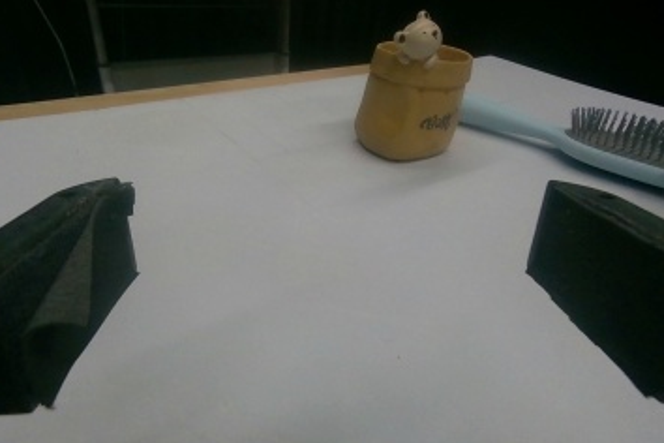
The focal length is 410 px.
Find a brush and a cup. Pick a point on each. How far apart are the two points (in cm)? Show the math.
Brush: pixel (608, 139), depth ≈ 33.9 cm
Cup: pixel (409, 107), depth ≈ 30.0 cm
Gap across the image ≈ 17.7 cm
Depth gap = 33.9 - 30.0 = 3.9 cm
Distance = sqrt(gap across the image^2 + depth gap^2) = sqrt(17.7^2 + 3.9^2) = 18.1 cm
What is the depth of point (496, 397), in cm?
16.0
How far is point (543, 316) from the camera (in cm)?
19.9
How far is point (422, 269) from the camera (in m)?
0.220
